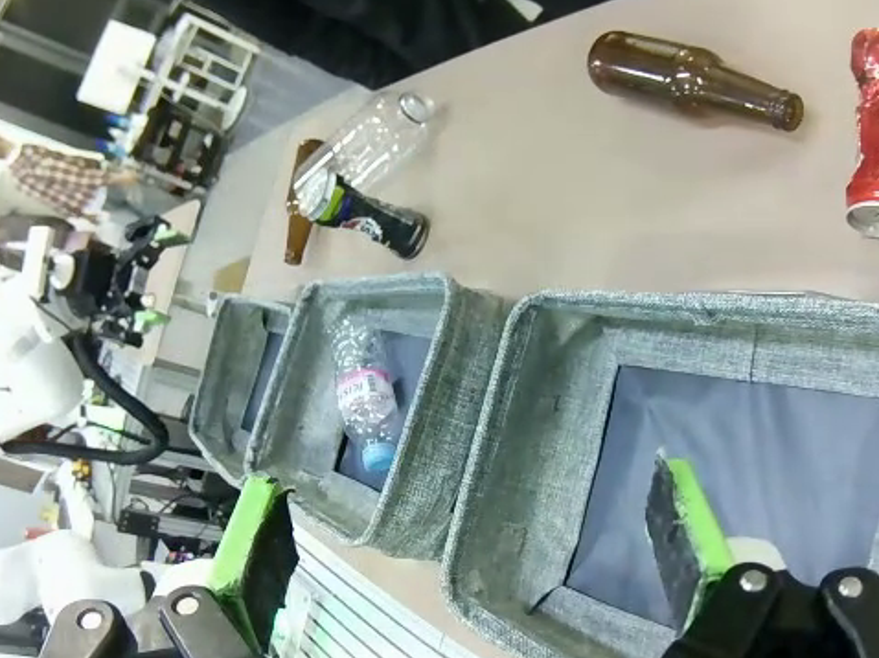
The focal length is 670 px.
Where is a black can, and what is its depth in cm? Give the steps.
Location: (328, 201)
Edges: (298, 185), (423, 244)
Size in the image = √((423 - 298)² + (244 - 185)²) = 138 px
True size ≈ 14.8 cm
Distance = focal length · true size / size in the image = 670 · 14.8 / 138 = 71.9 cm
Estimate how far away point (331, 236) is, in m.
0.903
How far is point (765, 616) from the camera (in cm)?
8.6
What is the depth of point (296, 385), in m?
0.712
